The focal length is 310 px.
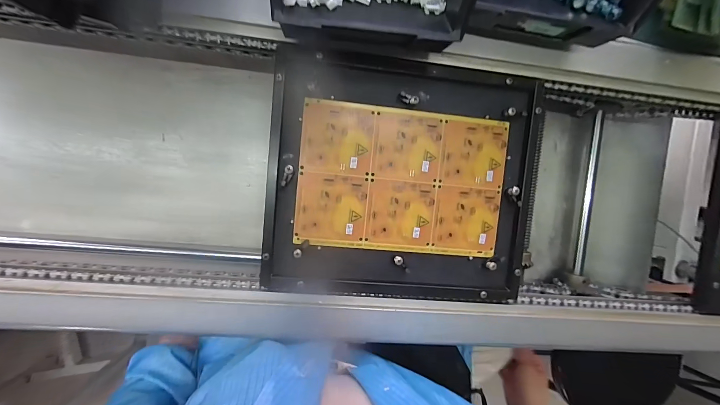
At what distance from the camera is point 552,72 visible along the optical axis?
0.32 m

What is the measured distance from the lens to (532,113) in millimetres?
319

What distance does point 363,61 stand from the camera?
12.13 inches

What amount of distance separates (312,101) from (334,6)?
8.4cm

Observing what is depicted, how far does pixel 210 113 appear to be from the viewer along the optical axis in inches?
15.74

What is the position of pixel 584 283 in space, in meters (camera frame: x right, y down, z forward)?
(0.304, 0.109, 0.417)

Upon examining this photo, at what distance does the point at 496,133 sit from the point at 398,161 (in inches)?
4.30

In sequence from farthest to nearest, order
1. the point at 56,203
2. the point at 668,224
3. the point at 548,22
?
the point at 668,224 → the point at 56,203 → the point at 548,22

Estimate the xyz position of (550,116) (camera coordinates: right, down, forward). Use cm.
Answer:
(27.4, -12.3, 44.4)

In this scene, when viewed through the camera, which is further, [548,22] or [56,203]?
[56,203]

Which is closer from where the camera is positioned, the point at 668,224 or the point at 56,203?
the point at 56,203

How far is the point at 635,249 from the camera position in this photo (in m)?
0.48

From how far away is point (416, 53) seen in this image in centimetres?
30.7

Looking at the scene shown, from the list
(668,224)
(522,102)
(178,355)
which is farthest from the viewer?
(668,224)

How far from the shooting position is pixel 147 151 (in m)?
0.39

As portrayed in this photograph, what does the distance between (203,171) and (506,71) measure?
378 millimetres

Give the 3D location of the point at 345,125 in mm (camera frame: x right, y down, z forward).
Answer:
(-14, -76, 307)

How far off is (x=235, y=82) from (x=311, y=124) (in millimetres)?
168

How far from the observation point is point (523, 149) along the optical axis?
32.6 centimetres

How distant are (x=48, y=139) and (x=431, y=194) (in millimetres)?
464

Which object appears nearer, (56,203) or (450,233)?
(450,233)

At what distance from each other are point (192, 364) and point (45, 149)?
347 mm

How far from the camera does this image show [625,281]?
0.48 metres
